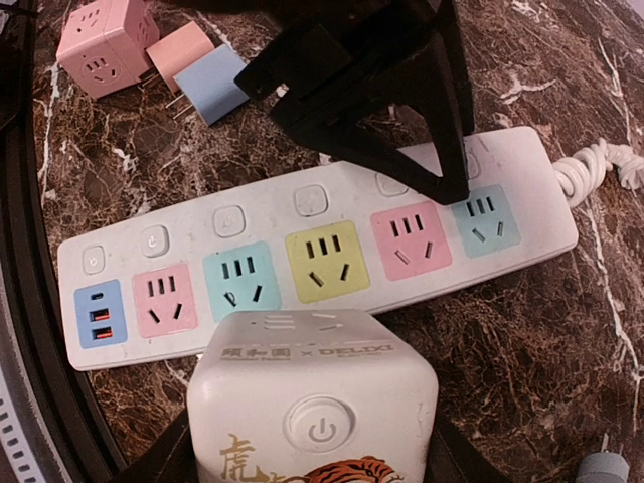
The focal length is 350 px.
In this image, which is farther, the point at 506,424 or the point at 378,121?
the point at 378,121

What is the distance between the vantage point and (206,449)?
0.063 m

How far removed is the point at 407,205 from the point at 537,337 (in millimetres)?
118

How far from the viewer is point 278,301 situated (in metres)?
0.157

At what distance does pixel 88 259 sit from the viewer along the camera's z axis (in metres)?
0.166

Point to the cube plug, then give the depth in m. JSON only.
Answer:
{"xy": [313, 393], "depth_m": 0.065}

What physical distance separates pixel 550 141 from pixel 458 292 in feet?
0.450

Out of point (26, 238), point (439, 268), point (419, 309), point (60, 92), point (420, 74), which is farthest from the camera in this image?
point (60, 92)

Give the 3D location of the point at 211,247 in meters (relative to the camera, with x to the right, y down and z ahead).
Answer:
(-0.050, 0.002, 0.165)

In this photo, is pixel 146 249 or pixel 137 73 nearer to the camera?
pixel 146 249

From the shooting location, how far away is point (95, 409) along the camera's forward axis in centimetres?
17.5

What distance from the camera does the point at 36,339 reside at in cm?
18.5

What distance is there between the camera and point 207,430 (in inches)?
2.48

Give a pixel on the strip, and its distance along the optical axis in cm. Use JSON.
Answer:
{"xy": [322, 253], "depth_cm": 16.1}

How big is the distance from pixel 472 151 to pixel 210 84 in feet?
0.525

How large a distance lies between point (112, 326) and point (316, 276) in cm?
11.1

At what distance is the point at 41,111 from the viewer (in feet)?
0.766

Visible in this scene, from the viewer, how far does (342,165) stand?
171 millimetres

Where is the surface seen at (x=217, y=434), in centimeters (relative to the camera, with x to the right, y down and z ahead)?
(-2.0, 4.0, 6.3)
